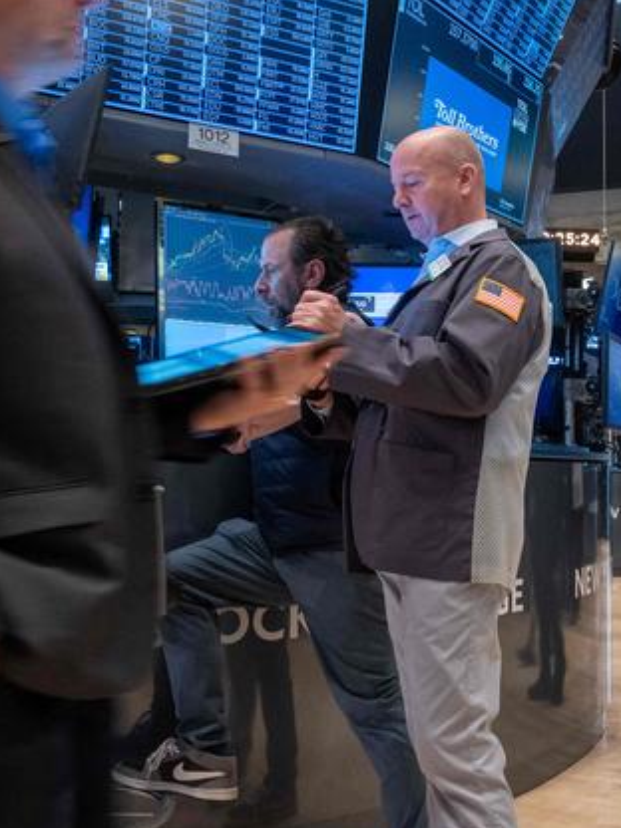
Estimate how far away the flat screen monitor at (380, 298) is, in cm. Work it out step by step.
Edge pixels: (352, 280), (416, 280)
Real span ~ 29.6 cm
Span in pixels = 416 - 352 = 64 px
Focal length ~ 1040 px
Depth = focal length * real span / span in pixels = 1040 * 29.6 / 64 = 481.0 cm
